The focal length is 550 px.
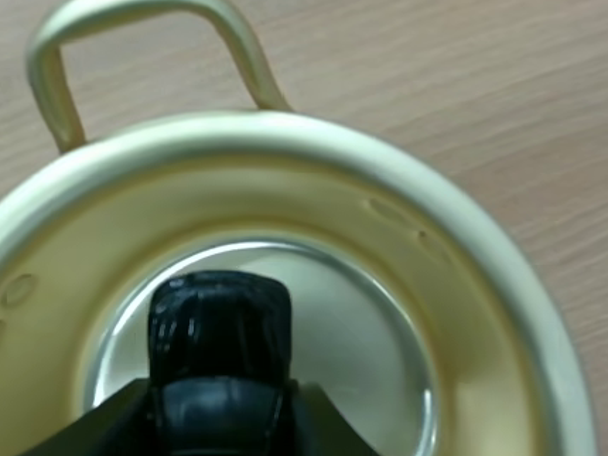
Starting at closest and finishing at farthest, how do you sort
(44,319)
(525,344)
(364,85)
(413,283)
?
1. (525,344)
2. (44,319)
3. (413,283)
4. (364,85)

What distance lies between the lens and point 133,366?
0.186 meters

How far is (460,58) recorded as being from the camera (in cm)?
20.3

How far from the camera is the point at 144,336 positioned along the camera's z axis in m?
0.187

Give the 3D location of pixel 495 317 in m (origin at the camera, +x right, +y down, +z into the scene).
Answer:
(0.045, 0.021, 0.129)

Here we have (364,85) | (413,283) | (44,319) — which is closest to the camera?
(44,319)

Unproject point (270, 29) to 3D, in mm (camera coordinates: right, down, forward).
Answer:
(-13, -74, 206)

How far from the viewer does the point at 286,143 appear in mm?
133

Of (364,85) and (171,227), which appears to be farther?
(364,85)

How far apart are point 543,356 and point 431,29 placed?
12.9 centimetres

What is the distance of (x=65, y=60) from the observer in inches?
8.07

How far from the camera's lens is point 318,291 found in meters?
0.191

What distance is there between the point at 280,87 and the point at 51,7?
3.68 inches

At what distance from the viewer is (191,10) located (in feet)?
0.678

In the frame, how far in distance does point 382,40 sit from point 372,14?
1.0 cm

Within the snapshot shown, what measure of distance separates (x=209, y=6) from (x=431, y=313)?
0.137 m

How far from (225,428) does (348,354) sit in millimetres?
97

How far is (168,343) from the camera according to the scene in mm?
100

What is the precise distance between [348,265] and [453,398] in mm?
56

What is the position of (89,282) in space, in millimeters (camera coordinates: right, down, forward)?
(-67, 17, 168)

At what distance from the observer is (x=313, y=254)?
0.192 m
